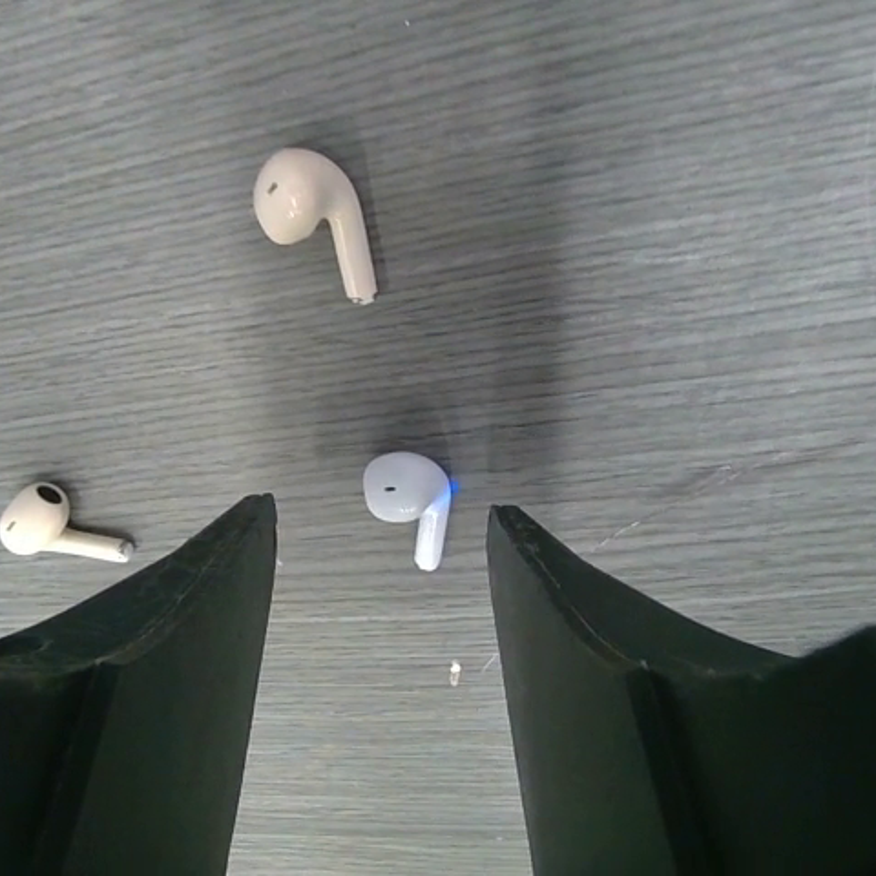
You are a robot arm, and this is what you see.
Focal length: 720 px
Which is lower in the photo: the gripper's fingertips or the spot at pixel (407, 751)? The spot at pixel (407, 751).
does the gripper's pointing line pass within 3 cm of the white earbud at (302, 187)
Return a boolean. False
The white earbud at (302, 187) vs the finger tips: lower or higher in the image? Higher.
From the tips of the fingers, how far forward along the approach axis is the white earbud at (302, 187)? 3.2 cm.
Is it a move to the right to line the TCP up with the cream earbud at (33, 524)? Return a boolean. False
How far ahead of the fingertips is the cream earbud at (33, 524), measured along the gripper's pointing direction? 1.1 cm.
